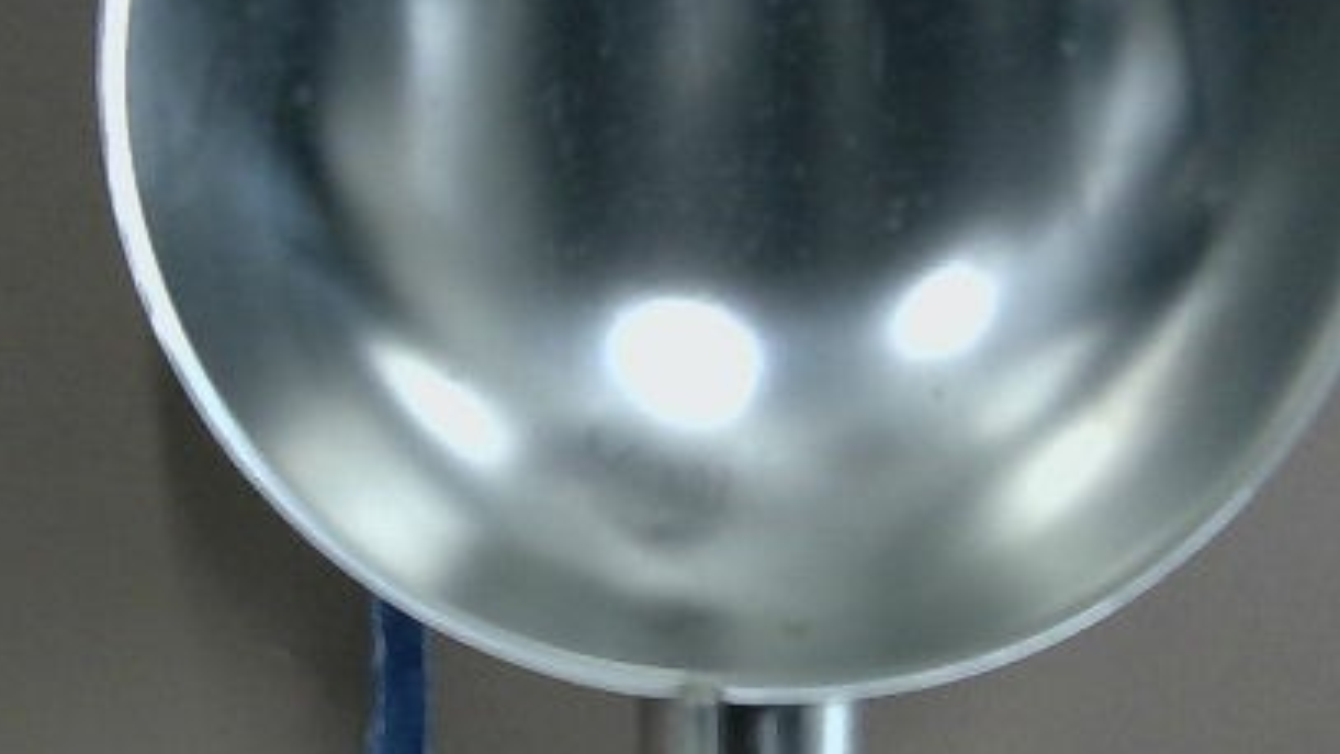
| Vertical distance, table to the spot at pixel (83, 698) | 0 mm |
